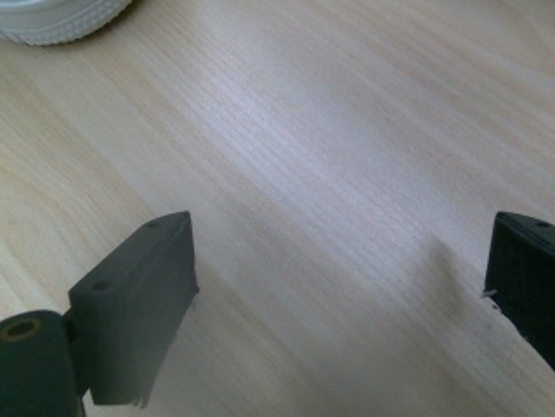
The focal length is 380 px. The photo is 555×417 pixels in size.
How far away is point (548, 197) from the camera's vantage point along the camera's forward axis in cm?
11.6

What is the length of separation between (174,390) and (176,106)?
3.54 inches

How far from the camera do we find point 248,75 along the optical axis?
5.23 inches

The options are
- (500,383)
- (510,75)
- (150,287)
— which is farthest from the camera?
(510,75)

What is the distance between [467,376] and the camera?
106 millimetres

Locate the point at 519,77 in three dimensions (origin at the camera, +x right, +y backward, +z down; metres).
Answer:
(0.085, -0.126, -0.046)

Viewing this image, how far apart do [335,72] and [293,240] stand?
61 mm

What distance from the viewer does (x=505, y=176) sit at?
11.8cm

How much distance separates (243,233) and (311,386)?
0.049 metres

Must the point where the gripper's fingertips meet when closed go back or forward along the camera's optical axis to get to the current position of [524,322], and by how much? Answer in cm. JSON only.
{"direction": "back", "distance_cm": 3.3}

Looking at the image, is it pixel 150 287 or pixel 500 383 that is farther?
pixel 500 383

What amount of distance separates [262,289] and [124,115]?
0.249 feet

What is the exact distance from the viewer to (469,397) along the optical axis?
0.104m

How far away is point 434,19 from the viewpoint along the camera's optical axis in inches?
5.27

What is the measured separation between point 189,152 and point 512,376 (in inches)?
4.77

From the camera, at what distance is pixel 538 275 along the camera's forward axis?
0.073 metres

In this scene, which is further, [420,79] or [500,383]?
[420,79]

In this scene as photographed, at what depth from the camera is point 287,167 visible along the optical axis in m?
0.124

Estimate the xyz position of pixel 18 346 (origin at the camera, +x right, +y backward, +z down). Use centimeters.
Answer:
(-3.9, -5.9, 2.1)

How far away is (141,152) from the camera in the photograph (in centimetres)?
12.9

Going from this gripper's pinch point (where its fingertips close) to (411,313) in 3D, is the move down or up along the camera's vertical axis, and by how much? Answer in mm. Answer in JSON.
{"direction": "down", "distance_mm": 23}

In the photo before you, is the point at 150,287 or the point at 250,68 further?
the point at 250,68

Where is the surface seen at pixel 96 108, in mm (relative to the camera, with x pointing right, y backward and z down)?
(-62, -134, -34)

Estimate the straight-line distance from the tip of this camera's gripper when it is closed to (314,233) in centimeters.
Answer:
0.9

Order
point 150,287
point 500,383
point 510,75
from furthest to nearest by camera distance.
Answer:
1. point 510,75
2. point 500,383
3. point 150,287

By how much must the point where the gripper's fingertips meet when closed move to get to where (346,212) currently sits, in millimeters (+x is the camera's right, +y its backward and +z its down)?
(5, -8, -7)

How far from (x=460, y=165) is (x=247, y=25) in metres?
0.091
